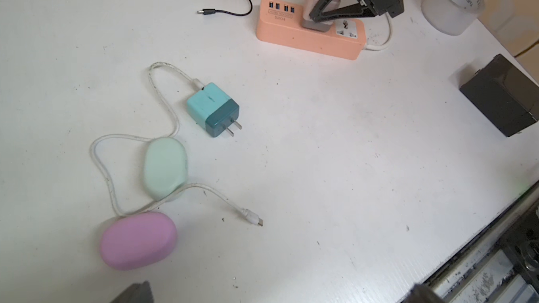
**Question:** If a tool must reach the orange power strip from the side facing the teal charger, is that right or left, from the camera's view?
**Answer:** Left

**Question:** Suppose a haze effect is added that grows stronger toward the top of the picture; which of the orange power strip or the teal charger looks hazier?
**Answer:** The orange power strip

**Question:** If the picture were mirrored vertically, on which side of the orange power strip would the teal charger show up, right or left?
**Answer:** Left

**Question:** If the image is read out row by row starting from the top, is the orange power strip reached after the teal charger?
**Answer:** No

